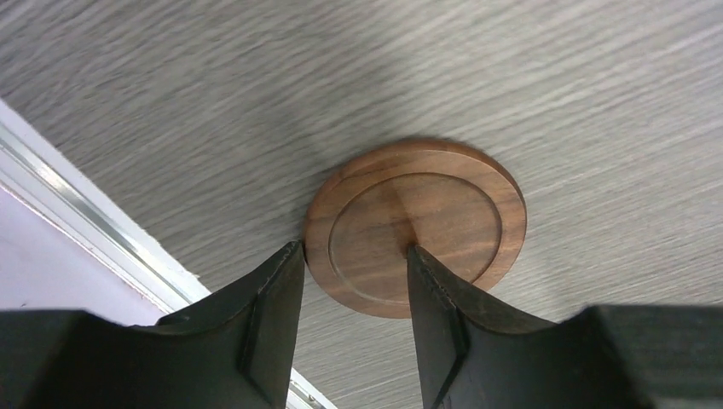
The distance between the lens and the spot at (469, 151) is 130 millimeters.
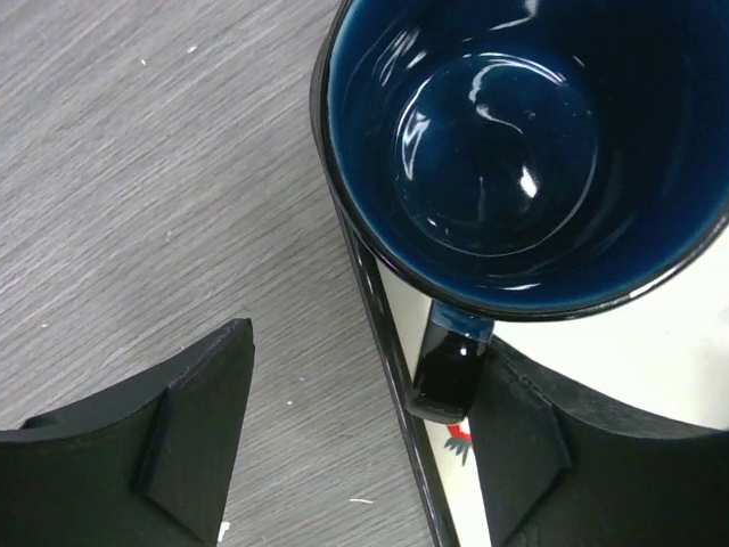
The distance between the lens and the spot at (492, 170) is 168 millimeters.
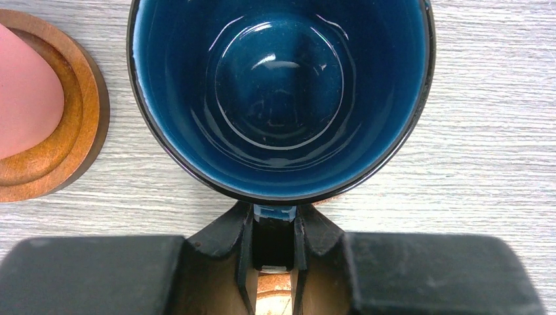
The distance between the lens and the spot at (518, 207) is 189 millimeters.
